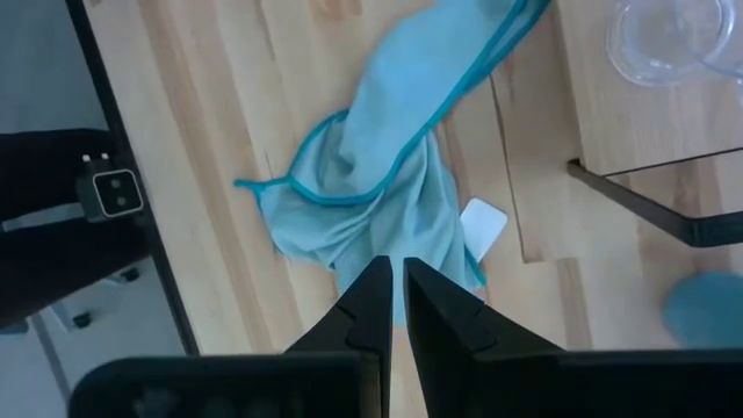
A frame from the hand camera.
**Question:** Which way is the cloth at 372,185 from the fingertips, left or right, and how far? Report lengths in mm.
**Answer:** left by 9

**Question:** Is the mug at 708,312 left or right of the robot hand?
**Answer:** right

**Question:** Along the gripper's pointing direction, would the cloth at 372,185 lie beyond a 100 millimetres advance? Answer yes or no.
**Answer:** yes

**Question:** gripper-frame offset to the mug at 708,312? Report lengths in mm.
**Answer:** right by 227, down by 105, forward by 124

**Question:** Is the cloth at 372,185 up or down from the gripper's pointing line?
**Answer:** down

